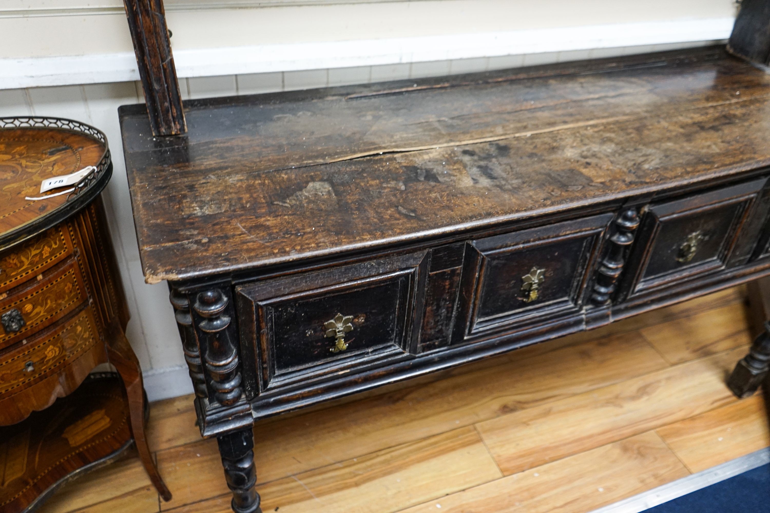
Query: How much distance separates the camera from the white paper tag @ <66, 179>?
Result: 1.180 m.
Query: So how far is point <431, 436> from the dresser drawer @ <332, 318>?
Result: 0.549 m.
Query: Taking 2.5 m as the threshold, is point <688, 163> beyond it from the camera? Return a boolean.
Result: False
Query: Compute the depth of the dresser drawer @ <332, 318> in camera coordinates.
Result: 1.188 m.
Query: Estimate how far from the lens point <431, 436> is.
Result: 1.640 m.
Query: Depth of point <156, 185> from the viewer?
Result: 1.192 m.
Query: Between point <156, 185> and the white paper tag @ <66, 179>, how far is it?
Result: 0.125 m.
